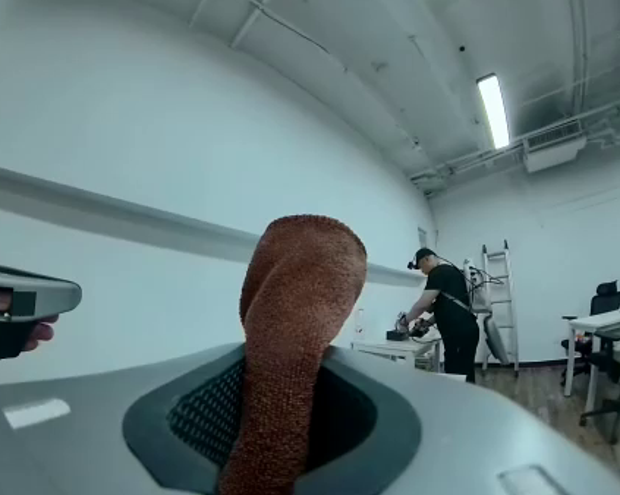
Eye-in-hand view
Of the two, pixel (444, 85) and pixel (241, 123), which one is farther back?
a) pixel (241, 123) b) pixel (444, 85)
b
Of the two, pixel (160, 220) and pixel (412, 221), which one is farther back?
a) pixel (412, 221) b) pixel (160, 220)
a
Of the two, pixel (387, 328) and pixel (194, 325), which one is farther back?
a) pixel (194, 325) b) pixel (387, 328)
b
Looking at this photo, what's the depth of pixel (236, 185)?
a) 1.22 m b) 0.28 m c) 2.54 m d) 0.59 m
a
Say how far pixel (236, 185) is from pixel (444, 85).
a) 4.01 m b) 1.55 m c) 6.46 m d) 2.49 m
d
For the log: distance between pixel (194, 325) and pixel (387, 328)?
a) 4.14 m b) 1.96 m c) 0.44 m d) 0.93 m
b
